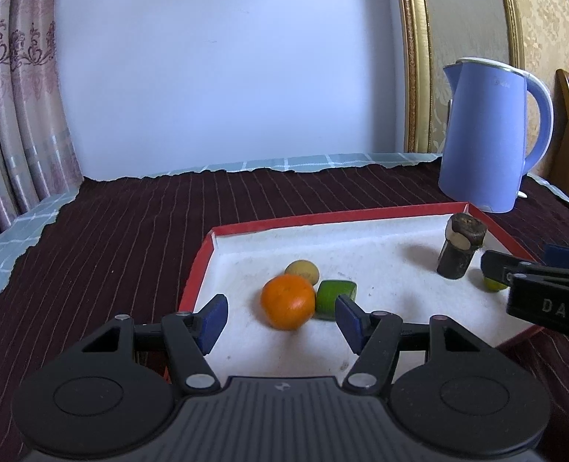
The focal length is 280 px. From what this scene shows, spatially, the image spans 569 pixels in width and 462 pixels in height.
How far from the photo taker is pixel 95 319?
21.5cm

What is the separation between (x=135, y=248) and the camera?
31.8 cm

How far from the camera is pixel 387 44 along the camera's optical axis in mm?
615

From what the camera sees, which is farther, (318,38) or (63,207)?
(318,38)

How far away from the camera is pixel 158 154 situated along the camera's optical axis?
33.74 inches

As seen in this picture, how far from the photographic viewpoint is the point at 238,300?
0.234 meters

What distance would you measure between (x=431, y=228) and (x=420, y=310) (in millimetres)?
131

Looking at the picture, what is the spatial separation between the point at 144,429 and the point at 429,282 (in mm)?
252

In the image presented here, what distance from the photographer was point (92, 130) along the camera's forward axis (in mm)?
815

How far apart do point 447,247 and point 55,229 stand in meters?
0.606

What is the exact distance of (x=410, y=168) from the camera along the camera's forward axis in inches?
19.01

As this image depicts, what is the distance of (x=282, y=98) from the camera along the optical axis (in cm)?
74.0

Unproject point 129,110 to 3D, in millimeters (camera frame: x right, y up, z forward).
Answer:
(-531, 416, 775)

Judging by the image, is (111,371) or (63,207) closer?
(111,371)

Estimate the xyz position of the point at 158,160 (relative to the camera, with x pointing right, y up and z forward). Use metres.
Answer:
(-0.439, 0.245, 0.868)

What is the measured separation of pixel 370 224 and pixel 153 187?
0.413 m

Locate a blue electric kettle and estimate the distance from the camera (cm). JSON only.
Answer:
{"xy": [491, 136], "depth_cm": 29.8}

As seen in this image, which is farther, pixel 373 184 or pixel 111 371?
pixel 373 184

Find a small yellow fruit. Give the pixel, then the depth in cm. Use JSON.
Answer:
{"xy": [302, 271], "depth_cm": 22.7}
